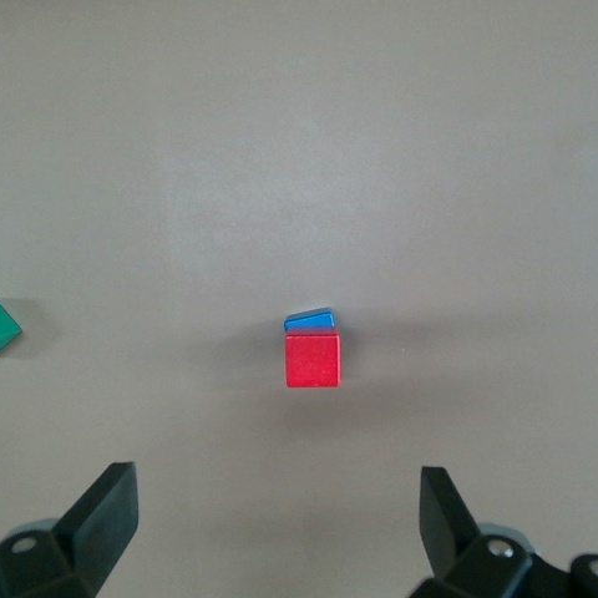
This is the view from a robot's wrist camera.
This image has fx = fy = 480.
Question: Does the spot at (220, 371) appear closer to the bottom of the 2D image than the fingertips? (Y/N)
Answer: N

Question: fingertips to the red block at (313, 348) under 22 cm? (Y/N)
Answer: N

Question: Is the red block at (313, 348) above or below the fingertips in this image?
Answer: above

